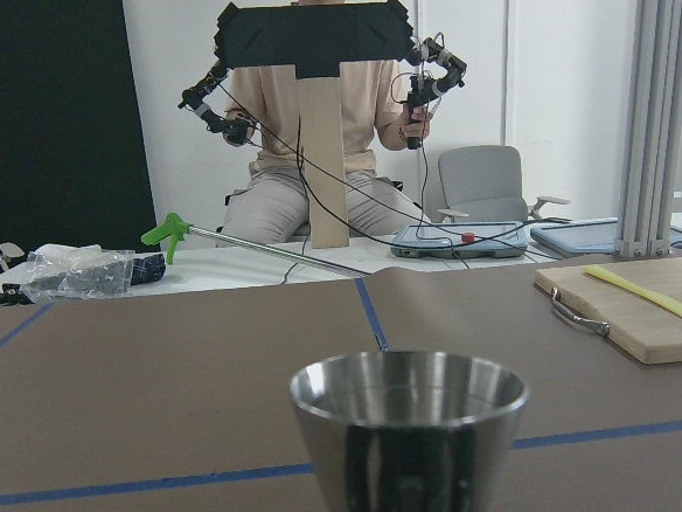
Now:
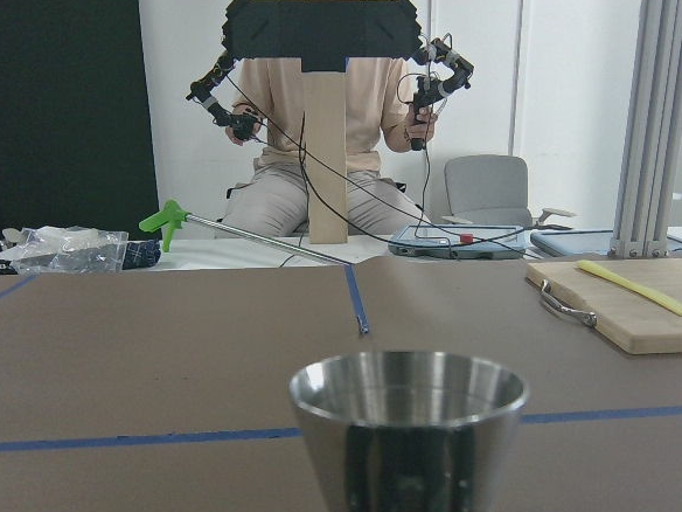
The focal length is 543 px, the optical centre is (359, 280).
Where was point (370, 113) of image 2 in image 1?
[364, 113]
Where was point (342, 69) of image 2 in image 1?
[336, 74]
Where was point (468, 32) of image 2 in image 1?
[456, 23]
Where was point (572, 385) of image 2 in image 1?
[593, 400]
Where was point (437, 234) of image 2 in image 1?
[438, 234]
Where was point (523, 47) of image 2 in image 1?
[511, 36]
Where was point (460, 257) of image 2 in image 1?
[463, 257]
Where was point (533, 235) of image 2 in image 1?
[533, 230]
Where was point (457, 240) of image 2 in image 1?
[459, 239]
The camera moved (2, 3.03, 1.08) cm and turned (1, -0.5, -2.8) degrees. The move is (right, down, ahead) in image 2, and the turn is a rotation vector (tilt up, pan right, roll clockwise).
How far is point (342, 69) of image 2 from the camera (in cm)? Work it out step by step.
Same point in image 1: (336, 74)
Lens distortion: small
With the camera's turn undone = (336, 74) rotated by (-1, 0.5, 2.8) degrees = (351, 84)
Disparity in y = 84 − 69 = 15 px
Pixels from centre = 84 − 280 = -196 px
Depth = (focal length × move down − pixels from centre × move ahead) / disparity = (543 × 3.03 − (-196) × 1.08) / 15 = (1645.29 − (-211.68)) / 15 = 1856.97 / 15 = 123.8 cm
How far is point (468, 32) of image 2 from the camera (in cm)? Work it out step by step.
Same point in image 1: (456, 23)
Lens distortion: small
With the camera's turn undone = (456, 23) rotated by (-1, 0.5, 2.8) degrees = (472, 39)
Disparity in y = 39 − 32 = 7 px, too small to triangulate
Estimated depth ≈ 248.1 cm
